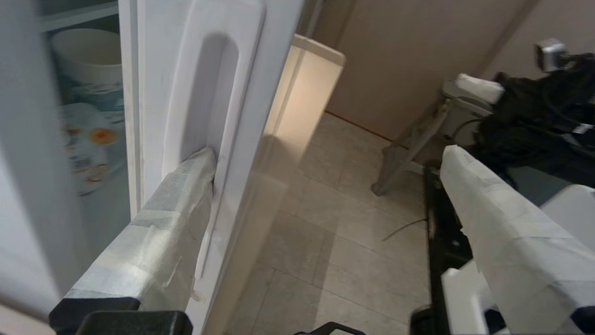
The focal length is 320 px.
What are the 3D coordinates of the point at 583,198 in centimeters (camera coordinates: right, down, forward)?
(29.0, 3.2, 31.5)

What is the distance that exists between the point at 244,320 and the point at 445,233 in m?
0.90

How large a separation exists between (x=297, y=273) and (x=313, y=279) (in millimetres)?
78

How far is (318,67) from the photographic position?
872mm

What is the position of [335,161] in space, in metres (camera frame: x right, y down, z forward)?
(0.245, -0.039, 2.070)

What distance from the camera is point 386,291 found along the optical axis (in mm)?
1492

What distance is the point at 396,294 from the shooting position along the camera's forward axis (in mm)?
1475

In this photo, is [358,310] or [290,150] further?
[358,310]

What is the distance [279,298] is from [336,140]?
1.20 metres

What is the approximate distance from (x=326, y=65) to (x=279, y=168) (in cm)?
47.3

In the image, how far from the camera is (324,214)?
1739mm

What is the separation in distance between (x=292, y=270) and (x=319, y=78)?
917mm

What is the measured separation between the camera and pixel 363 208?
74.45 inches

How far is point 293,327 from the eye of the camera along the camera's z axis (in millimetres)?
1237

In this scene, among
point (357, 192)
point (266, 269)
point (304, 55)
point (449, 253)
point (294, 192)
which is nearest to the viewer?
point (449, 253)

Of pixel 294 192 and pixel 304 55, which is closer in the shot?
pixel 304 55

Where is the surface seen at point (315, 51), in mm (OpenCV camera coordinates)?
(50, -324, 896)

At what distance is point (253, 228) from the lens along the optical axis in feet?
1.39

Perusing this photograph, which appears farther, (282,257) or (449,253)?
(282,257)

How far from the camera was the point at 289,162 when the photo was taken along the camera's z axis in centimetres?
55.0

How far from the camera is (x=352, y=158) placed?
7.031 feet

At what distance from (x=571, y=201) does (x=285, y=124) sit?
453mm

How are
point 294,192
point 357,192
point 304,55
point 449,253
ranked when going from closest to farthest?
point 449,253 → point 304,55 → point 294,192 → point 357,192
